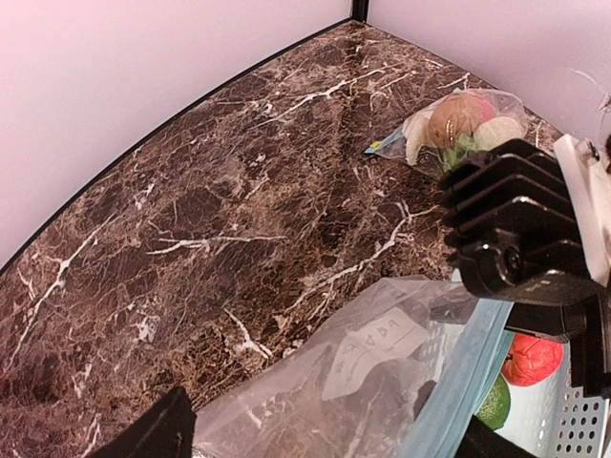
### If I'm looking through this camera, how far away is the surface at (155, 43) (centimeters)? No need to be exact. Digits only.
40

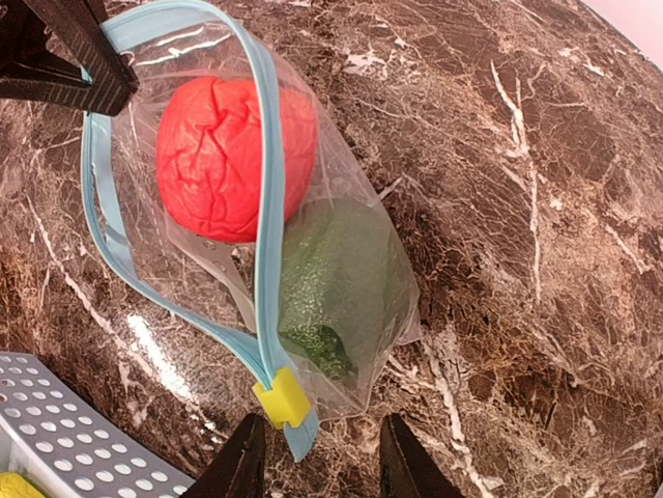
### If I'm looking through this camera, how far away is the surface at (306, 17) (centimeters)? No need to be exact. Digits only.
24

